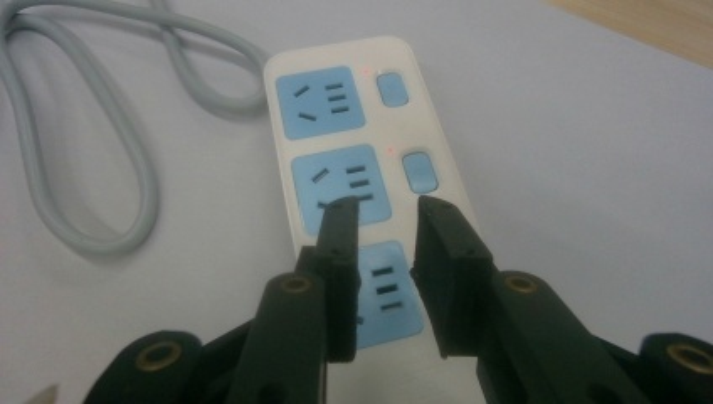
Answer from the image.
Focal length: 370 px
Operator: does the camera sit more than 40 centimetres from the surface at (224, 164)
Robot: No
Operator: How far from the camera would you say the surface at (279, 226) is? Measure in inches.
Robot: The camera is 6.6 inches from the surface at (279, 226).
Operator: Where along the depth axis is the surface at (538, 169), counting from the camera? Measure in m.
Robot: About 0.184 metres from the camera.
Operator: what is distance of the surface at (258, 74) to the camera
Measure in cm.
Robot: 19.9 centimetres or so.
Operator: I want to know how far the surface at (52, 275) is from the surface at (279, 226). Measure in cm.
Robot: It comes to 10.0 centimetres.
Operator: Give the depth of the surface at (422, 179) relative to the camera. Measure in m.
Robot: It's roughly 0.146 metres from the lens.
